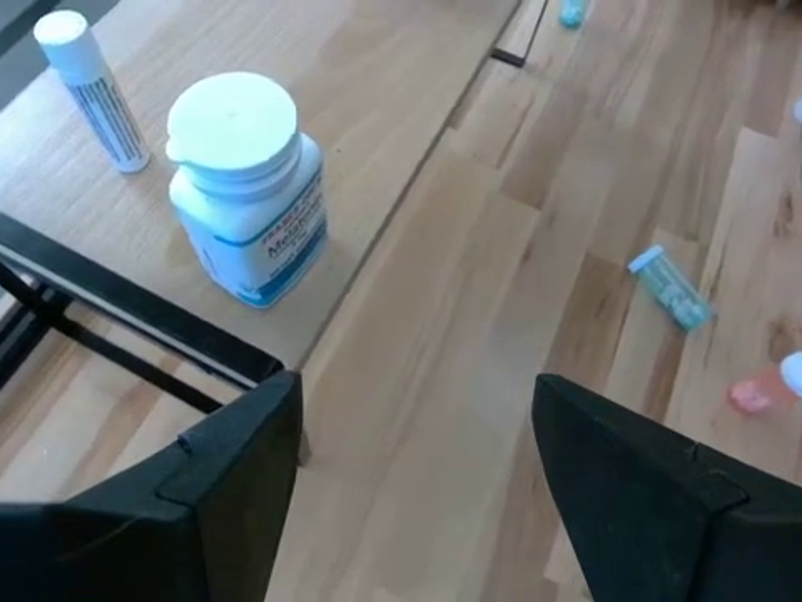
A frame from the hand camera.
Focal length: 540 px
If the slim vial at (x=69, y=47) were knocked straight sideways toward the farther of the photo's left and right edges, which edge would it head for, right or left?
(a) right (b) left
(a) right
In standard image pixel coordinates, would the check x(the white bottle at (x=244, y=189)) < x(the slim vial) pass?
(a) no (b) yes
(a) no
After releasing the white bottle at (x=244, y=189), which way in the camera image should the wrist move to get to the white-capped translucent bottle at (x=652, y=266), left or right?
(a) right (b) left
(a) right
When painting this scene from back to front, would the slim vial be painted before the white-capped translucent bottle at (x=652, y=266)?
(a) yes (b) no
(b) no
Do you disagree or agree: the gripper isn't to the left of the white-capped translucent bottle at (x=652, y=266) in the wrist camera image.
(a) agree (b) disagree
(b) disagree
